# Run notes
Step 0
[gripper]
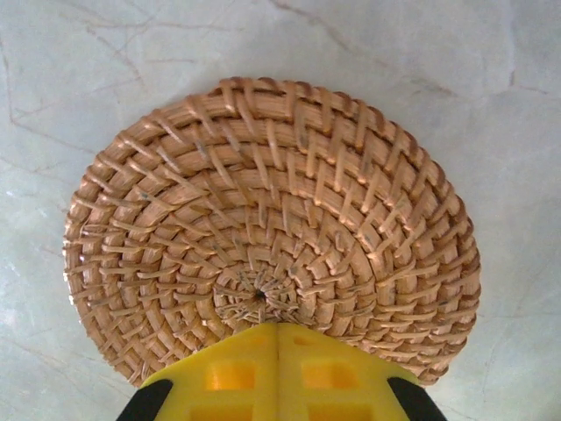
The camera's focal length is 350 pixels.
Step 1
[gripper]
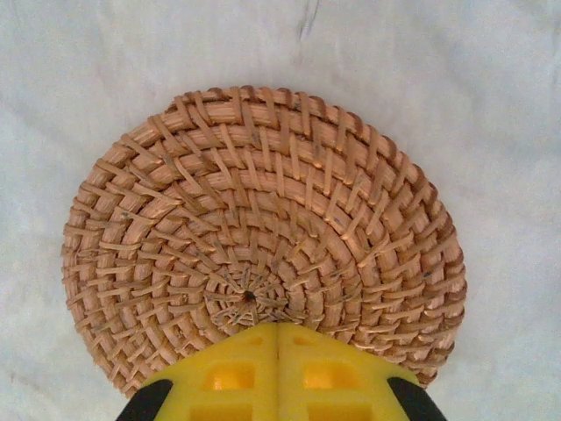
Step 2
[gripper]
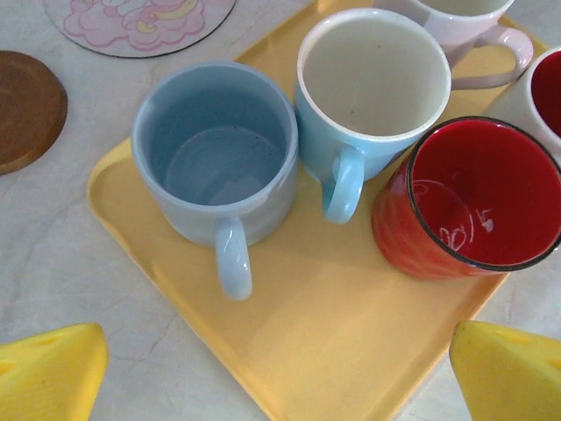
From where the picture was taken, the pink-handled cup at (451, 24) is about 19.8 cm away.
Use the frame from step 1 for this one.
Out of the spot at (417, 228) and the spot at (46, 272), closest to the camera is the spot at (417, 228).
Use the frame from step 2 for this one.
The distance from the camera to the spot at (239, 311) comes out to 24.1 cm.
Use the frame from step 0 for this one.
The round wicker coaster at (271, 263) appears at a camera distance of 8.5 cm.
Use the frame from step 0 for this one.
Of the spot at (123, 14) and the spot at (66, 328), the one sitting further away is the spot at (66, 328).
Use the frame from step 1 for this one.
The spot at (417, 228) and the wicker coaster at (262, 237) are 3.6 cm apart.
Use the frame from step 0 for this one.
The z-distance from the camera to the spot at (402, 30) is 6.7 cm.
